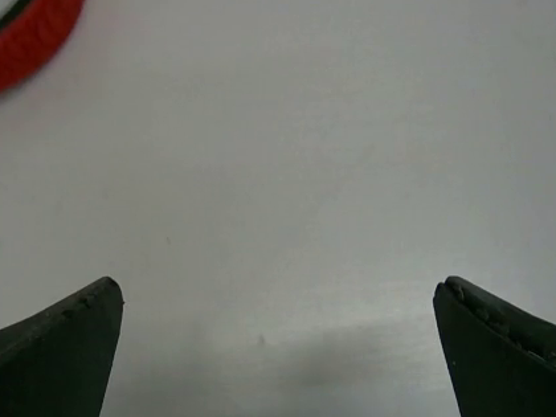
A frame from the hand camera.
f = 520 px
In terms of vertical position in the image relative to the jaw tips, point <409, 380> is further down.
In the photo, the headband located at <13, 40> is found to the left of the gripper.
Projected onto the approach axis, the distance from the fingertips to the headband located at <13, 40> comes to 14.1 centimeters.
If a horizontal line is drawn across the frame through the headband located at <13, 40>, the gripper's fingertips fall below it.
